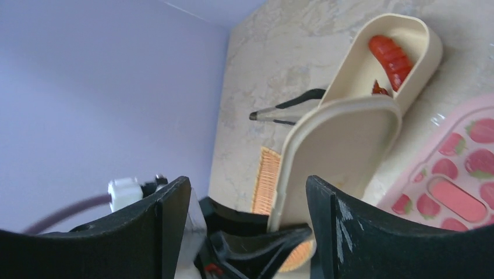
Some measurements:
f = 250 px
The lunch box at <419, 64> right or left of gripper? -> right
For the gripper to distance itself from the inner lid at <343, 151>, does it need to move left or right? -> left
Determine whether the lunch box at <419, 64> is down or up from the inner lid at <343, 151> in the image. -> up
